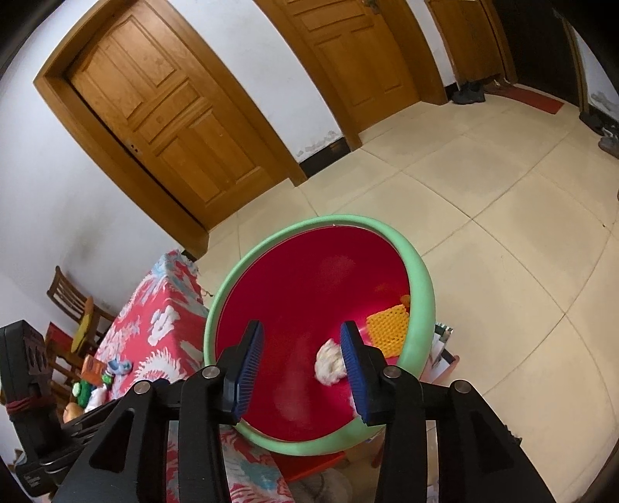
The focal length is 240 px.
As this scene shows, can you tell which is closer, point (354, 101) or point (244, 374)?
point (244, 374)

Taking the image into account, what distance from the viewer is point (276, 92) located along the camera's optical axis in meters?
1.086

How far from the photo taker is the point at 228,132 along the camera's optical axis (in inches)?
53.37

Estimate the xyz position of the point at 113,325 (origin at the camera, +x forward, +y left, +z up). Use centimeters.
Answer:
(43.0, 46.0, -14.6)

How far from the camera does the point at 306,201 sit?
1.340m

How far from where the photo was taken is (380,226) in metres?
0.202

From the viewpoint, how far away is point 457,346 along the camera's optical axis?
533 mm

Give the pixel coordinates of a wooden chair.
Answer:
[74,298]

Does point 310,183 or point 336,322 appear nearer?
point 336,322

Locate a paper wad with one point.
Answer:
(329, 362)

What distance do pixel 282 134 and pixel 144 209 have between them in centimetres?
101.1

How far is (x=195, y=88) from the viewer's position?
1.089 meters

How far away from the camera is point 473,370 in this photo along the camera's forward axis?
46.7 centimetres

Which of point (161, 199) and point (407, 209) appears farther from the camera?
point (161, 199)

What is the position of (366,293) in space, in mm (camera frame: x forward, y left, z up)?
(358, -96, -44)

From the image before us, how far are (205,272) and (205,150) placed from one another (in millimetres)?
839

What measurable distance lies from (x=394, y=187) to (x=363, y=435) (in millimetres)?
1104

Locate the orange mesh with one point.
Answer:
(389, 329)

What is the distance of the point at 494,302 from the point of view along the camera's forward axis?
1.744 feet

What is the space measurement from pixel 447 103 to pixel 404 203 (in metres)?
1.214
